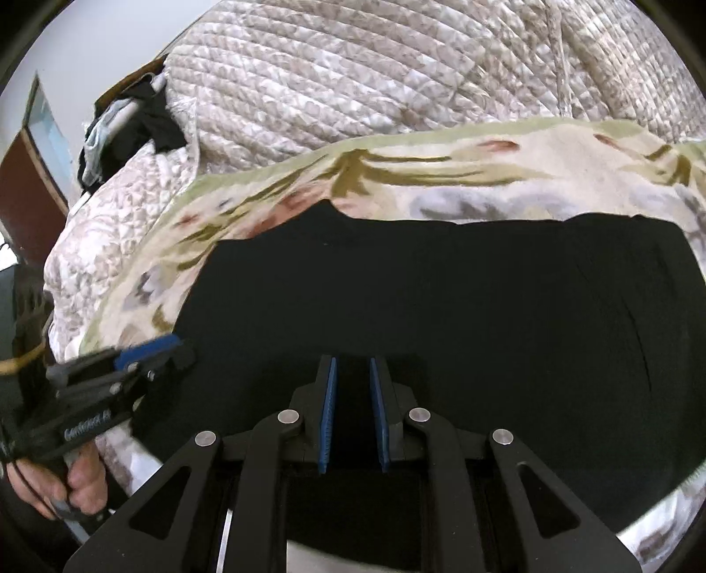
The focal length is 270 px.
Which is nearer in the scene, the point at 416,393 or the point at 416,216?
the point at 416,393

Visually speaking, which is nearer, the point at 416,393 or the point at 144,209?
the point at 416,393

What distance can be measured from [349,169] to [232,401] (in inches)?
11.75

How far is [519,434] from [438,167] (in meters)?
0.274

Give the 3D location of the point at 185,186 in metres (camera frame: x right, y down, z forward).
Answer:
(-0.375, -0.248, 0.495)

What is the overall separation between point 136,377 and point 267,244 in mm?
147

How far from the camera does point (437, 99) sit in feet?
1.131

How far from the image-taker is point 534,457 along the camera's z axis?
5.3cm

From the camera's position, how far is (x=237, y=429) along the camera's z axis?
131 millimetres

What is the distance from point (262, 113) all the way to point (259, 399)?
0.529m

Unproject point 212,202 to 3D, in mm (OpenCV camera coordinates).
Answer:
(-254, -172, 430)

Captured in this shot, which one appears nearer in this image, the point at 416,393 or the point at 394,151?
the point at 416,393

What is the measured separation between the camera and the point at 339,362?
13.5 cm

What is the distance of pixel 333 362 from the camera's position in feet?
0.365

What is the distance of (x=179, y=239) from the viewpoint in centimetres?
36.1

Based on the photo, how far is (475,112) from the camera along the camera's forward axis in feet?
1.143

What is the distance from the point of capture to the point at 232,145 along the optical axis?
1.594 ft
